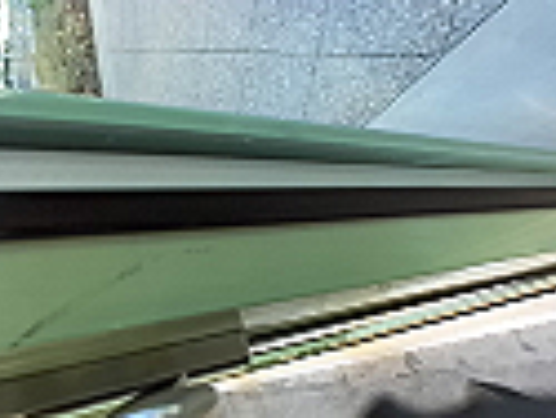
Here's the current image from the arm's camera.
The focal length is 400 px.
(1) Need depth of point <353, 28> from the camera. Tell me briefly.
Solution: It's roughly 1.2 m from the lens.
